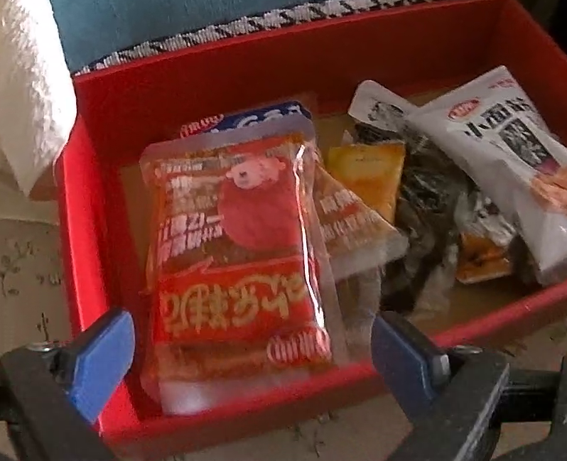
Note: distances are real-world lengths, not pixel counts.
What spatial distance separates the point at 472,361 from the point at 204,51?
0.22 m

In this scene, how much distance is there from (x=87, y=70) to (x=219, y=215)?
0.366 ft

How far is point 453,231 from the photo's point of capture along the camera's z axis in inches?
10.52

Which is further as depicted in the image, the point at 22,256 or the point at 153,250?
the point at 22,256

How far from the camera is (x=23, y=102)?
0.21 metres

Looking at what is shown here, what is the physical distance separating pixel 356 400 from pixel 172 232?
0.369 feet

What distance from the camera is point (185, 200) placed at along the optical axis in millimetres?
240

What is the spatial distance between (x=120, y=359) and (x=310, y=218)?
12.3 cm

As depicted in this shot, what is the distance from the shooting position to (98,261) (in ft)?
0.78

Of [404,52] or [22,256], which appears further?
[404,52]

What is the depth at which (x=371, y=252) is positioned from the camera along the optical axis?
238mm

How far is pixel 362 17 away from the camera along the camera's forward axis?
11.01 inches

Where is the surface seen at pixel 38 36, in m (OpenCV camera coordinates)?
(-0.102, -0.081, 0.194)

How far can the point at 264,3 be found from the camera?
0.26m

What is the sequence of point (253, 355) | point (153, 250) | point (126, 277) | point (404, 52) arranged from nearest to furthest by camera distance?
point (253, 355) < point (153, 250) < point (126, 277) < point (404, 52)

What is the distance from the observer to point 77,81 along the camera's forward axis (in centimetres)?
25.5

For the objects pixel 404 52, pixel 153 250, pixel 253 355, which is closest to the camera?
pixel 253 355

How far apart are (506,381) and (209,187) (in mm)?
174

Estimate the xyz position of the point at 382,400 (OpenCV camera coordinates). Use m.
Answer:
(0.048, 0.082, 0.242)

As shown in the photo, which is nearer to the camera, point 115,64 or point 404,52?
point 115,64

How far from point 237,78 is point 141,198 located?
0.09 meters

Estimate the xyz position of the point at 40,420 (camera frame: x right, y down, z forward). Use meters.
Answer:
(-0.037, 0.030, 0.072)

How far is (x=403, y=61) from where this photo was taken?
1.031 feet
